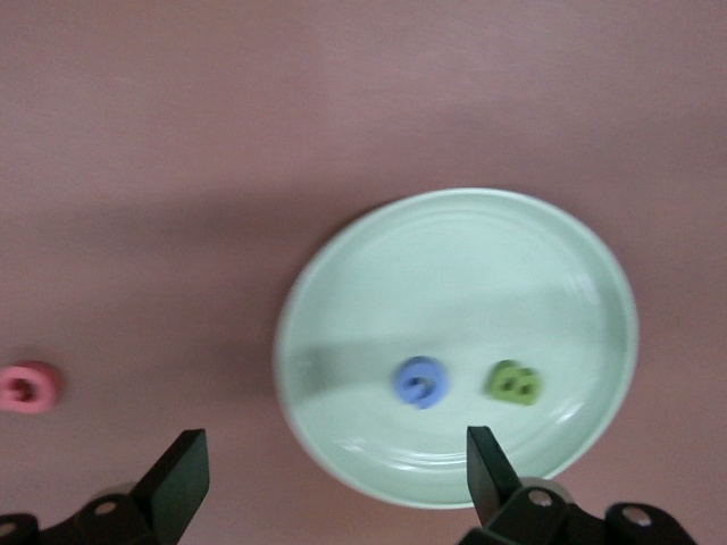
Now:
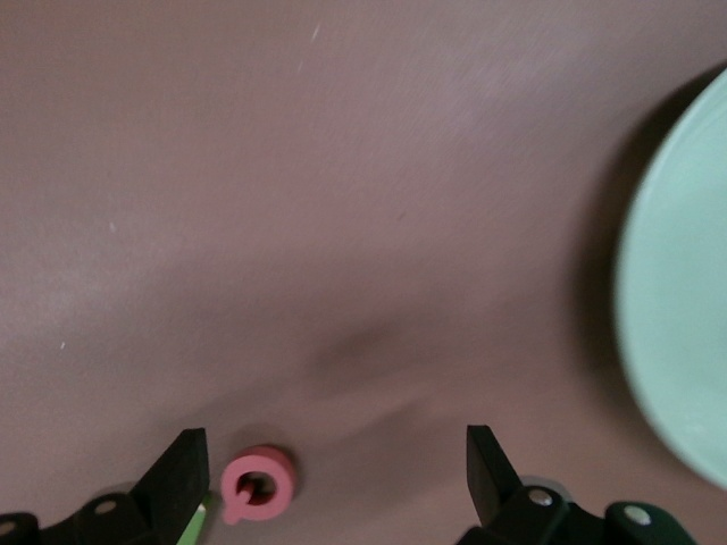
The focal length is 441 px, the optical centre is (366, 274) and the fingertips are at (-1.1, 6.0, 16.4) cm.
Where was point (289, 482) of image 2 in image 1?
[50, 392]
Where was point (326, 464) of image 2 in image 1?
[90, 386]
